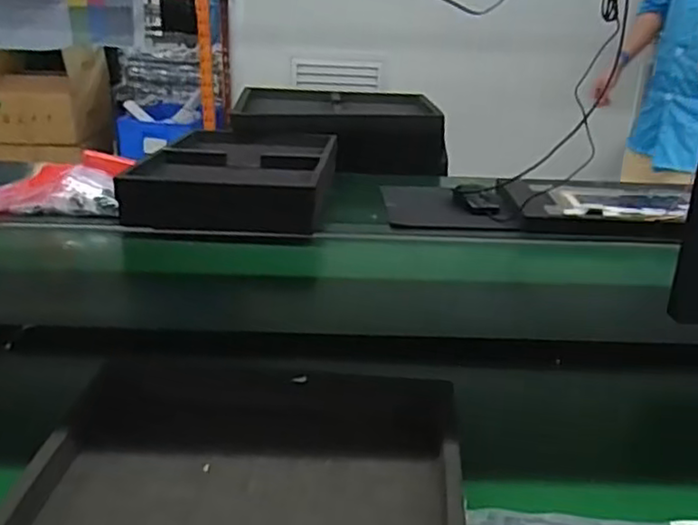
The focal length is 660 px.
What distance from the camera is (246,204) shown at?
99.9cm

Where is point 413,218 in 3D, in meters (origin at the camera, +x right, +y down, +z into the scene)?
(0.104, -0.070, 1.067)

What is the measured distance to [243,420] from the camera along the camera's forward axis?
0.60 m

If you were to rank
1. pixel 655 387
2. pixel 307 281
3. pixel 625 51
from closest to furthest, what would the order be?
pixel 655 387 → pixel 307 281 → pixel 625 51

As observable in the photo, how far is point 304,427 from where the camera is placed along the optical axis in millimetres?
603

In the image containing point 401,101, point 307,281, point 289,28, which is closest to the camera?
point 307,281

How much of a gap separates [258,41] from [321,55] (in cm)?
27.3

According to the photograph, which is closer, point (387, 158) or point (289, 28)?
point (387, 158)

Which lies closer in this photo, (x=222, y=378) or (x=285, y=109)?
(x=222, y=378)

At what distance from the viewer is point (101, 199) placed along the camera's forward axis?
1029mm

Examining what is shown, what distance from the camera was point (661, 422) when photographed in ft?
2.74

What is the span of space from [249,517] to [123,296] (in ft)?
2.19

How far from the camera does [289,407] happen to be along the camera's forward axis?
610 mm

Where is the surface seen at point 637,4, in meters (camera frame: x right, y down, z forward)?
(0.919, -0.821, 2.113)

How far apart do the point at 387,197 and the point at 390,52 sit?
6.041 feet

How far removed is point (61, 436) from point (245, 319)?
58.5 cm

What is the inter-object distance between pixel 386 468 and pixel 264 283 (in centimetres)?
58.5

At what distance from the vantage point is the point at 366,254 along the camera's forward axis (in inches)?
40.18

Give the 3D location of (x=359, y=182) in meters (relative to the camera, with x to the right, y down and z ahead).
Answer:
(0.021, -0.159, 1.321)

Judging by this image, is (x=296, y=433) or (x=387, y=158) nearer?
(x=296, y=433)

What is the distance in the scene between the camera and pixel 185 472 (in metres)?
0.48

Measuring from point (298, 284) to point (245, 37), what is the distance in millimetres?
2036

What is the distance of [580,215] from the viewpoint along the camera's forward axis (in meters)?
1.03
